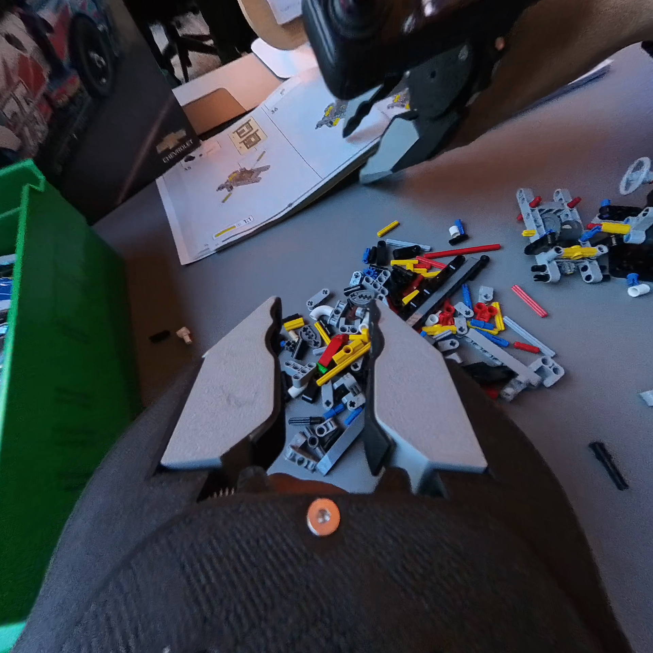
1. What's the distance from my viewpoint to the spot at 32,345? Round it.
14 cm
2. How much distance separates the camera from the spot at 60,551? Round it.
5 cm
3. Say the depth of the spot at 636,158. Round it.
25 cm
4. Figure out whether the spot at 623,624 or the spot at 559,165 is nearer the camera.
the spot at 623,624
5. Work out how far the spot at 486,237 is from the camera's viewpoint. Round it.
24 cm
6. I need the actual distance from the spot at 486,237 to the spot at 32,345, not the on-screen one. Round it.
32 cm
